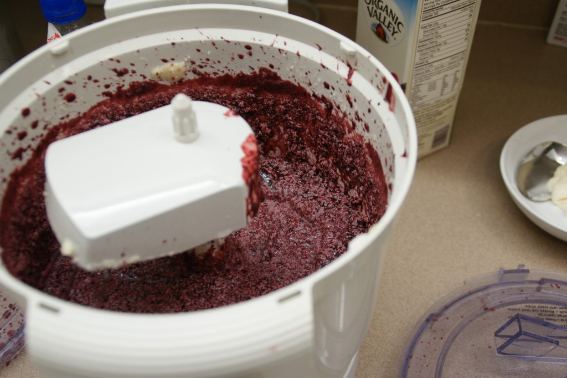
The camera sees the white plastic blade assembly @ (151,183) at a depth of 48 centimetres.
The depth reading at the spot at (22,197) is 55 centimetres.
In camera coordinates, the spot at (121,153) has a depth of 50 centimetres.
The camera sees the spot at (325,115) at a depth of 61 centimetres.
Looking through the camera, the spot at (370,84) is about 54 centimetres away.
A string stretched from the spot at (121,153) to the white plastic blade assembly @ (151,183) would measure 3 centimetres.
